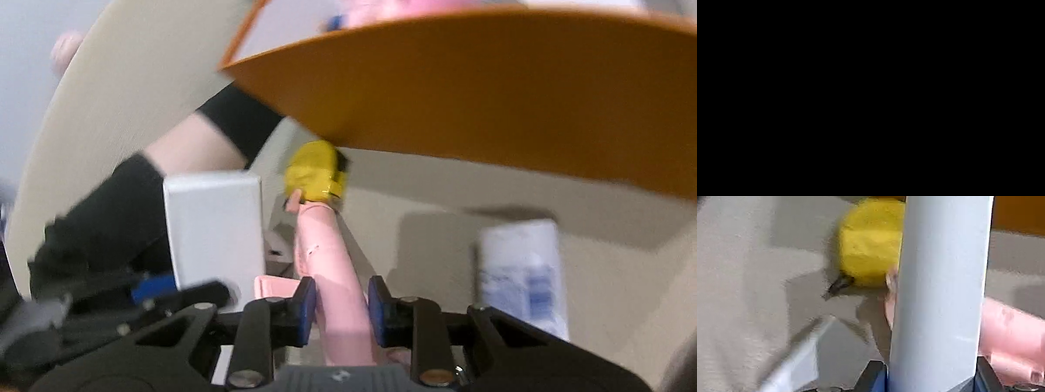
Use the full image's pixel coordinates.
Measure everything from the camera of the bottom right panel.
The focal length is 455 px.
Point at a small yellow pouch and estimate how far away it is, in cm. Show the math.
Location: (870, 241)
Edges: (862, 288), (872, 198)
Size in pixels = √((872 - 862)² + (288 - 198)²) = 91 px
Actual size ≈ 5.7 cm
Distance from the camera = focal length · actual size / size in pixels = 455 · 5.7 / 91 = 28.5 cm
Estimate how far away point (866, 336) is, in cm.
26.1
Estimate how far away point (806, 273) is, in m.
0.278
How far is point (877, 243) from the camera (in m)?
0.269
